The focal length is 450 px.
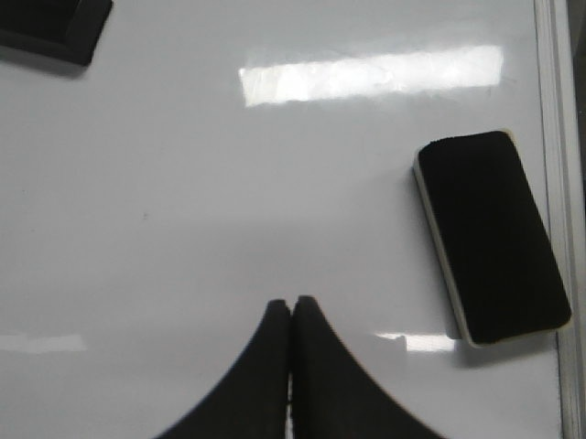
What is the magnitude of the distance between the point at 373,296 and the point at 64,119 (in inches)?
9.28

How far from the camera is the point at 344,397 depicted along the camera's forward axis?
0.072 meters

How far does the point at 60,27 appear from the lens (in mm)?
297

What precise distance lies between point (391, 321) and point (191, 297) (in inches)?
4.74

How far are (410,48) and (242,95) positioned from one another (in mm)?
116

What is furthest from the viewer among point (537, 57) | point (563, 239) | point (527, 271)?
point (537, 57)

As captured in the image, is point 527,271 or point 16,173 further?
point 16,173

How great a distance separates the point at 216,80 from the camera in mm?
304

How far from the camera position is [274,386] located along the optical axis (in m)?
0.075

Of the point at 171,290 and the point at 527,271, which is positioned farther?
the point at 171,290

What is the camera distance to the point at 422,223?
0.272 m

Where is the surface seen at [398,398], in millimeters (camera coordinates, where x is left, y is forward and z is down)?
(-58, 254, 106)

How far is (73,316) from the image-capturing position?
277mm

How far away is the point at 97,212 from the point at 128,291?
0.055 m

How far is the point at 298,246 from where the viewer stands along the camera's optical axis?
27.5cm

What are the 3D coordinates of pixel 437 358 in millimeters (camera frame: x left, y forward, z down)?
(-80, 257, 85)

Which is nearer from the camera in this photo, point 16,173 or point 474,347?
point 474,347

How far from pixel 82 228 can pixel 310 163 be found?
0.497 feet

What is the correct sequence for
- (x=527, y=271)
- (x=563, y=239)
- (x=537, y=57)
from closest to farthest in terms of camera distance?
(x=527, y=271) < (x=563, y=239) < (x=537, y=57)

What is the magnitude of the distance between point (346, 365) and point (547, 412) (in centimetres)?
22.5

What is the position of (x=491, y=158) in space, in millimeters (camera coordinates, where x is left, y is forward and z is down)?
(-108, 250, -28)

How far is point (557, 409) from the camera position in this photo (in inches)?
9.74

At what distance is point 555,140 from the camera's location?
277 millimetres
